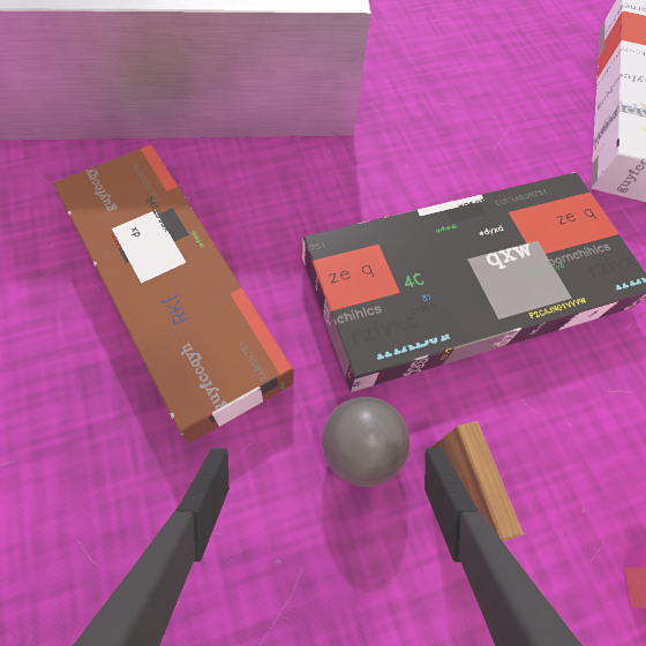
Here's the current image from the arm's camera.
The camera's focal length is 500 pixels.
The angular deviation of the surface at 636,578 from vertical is 0 degrees.
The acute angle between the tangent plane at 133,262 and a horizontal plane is 0 degrees.
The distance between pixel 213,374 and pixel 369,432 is 8 cm.
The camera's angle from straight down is 26 degrees.
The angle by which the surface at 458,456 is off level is 90 degrees.
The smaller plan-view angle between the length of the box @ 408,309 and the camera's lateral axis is 18 degrees.
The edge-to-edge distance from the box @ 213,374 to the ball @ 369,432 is 3 cm.
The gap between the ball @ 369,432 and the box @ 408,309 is 1 cm.
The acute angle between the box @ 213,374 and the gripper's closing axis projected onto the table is 58 degrees.
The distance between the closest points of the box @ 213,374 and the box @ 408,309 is 3 cm.
